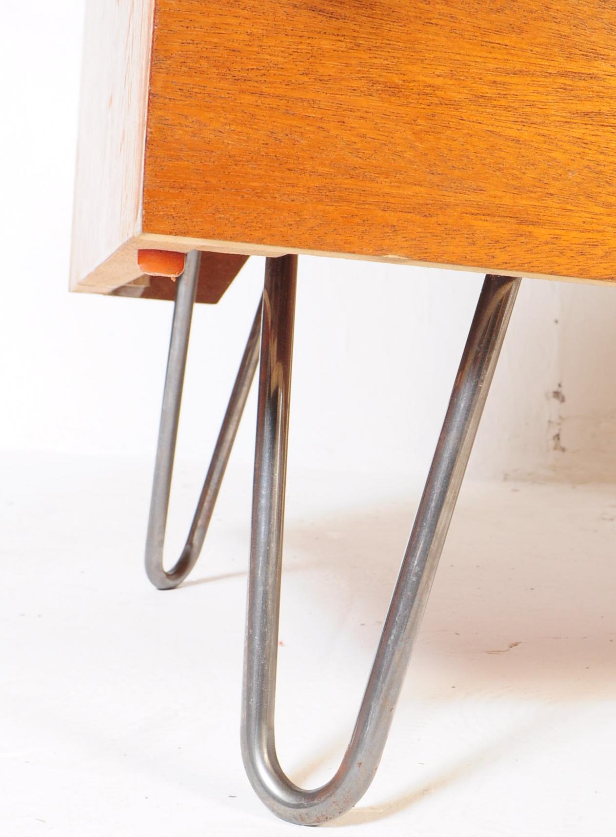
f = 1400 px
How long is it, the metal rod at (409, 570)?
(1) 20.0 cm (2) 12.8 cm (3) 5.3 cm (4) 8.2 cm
1
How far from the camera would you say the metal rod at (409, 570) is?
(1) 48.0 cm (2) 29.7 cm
1
